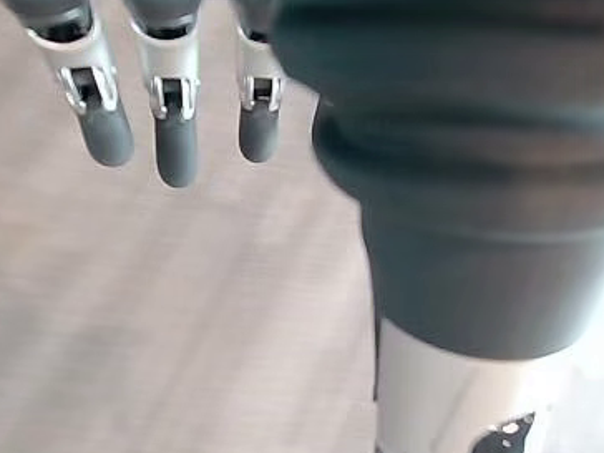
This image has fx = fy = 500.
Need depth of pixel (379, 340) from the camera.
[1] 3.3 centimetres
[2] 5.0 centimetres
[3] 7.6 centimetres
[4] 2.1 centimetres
3
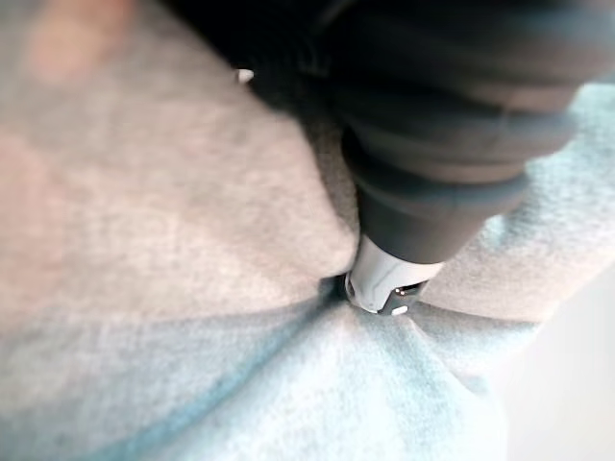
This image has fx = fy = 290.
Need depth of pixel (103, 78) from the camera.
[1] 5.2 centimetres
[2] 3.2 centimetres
1
